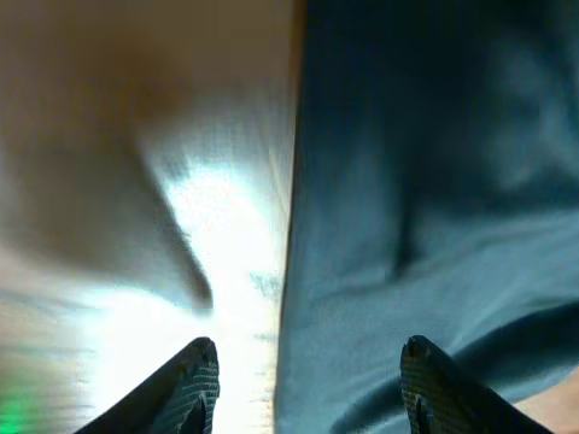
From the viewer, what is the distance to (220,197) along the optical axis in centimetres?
8.3

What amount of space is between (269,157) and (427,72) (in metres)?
0.036

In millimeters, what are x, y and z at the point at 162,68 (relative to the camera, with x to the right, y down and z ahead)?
(-21, -24, 65)

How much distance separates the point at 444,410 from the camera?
0.065 metres

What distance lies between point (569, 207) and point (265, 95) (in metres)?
0.106

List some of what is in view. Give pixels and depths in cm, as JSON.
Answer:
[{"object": "dark cloth", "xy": [465, 241], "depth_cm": 11.3}]

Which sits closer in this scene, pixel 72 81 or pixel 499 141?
pixel 72 81

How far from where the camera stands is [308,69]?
0.231ft

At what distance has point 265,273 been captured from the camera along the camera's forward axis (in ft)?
0.326

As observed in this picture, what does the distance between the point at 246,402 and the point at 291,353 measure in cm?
2.8

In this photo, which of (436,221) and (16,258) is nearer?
(16,258)

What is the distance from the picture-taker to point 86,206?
7.7 centimetres

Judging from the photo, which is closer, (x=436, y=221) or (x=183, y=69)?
(x=183, y=69)

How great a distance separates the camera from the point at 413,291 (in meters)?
0.121

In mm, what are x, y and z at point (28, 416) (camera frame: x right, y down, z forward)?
(-73, 56, 112)

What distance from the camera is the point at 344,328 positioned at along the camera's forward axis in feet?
0.406

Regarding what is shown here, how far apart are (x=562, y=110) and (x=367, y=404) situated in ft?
0.426

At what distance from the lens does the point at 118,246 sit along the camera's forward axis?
0.276ft
